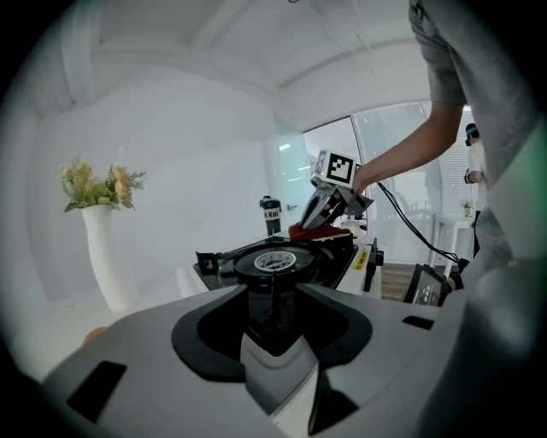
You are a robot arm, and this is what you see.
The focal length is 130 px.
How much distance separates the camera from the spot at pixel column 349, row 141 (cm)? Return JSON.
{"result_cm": 180.3}
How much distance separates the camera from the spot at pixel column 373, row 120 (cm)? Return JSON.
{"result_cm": 139.2}
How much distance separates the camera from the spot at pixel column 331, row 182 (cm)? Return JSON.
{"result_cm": 23.8}
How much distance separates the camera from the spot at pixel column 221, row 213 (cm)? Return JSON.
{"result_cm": 108.9}
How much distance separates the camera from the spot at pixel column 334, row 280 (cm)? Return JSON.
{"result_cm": 13.0}
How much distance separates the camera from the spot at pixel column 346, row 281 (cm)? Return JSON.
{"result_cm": 12.4}
